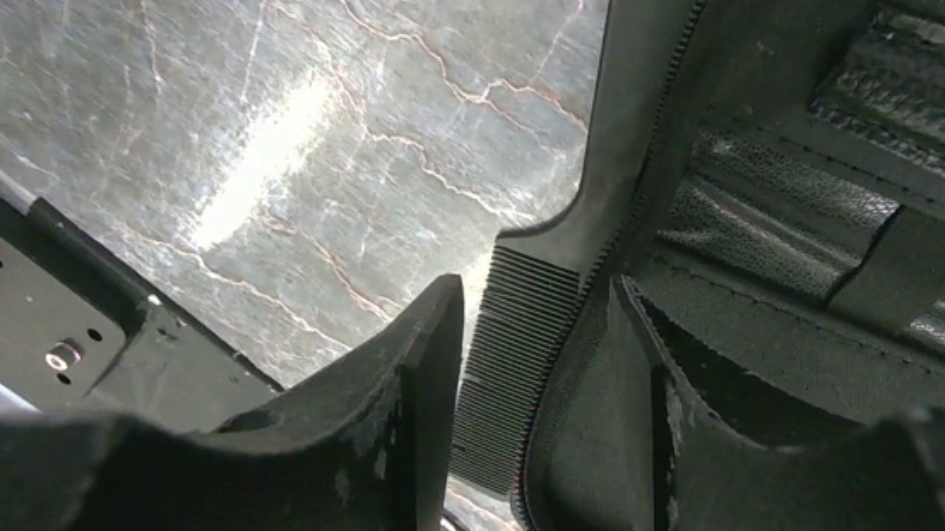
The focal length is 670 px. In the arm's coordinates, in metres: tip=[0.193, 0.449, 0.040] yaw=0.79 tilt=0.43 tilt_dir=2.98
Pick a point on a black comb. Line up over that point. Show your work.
Black comb: at (600, 211)
Going straight down, the gripper lands at: (561, 230)
Offset right in the image ≈ 0.009 m
Offset up in the image ≈ 0.006 m
Image right, in the arm's axes = (cos(yaw), sin(yaw)) = (cos(0.79), sin(0.79)) = (0.704, 0.710)
Image up, in the arm's axes = (-sin(yaw), cos(yaw)) = (-0.710, 0.704)
Move = offset right · image right + offset up · image up = 0.009 · (0.704, 0.710) + 0.006 · (-0.710, 0.704) = (0.002, 0.011) m
New position = tip + move = (0.193, 0.449) + (0.002, 0.011) = (0.195, 0.460) m
Length of the move = √(0.002² + 0.011²) = 0.011 m
Already lined up (within 0.02 m)? 0.011 < 0.02, so yes
